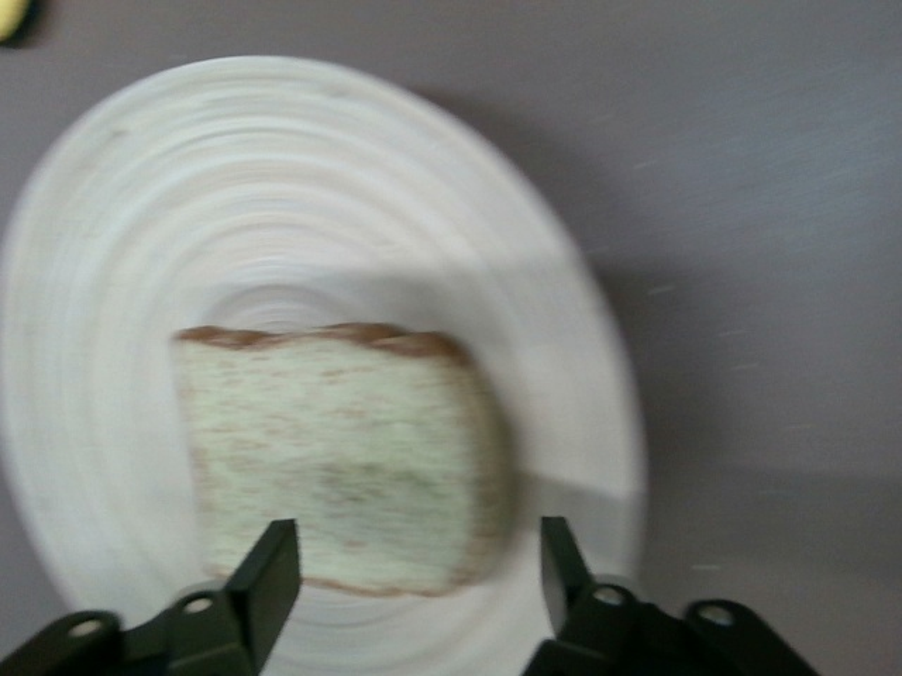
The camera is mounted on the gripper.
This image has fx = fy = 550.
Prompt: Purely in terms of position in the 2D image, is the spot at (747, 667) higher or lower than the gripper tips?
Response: Lower.

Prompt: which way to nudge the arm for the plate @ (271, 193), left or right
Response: Left.

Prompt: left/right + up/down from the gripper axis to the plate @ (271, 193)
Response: Left: 0.062 m, up: 0.112 m.

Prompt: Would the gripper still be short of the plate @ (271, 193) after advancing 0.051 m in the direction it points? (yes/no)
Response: Yes.

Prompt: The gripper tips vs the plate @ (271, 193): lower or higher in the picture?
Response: Lower.

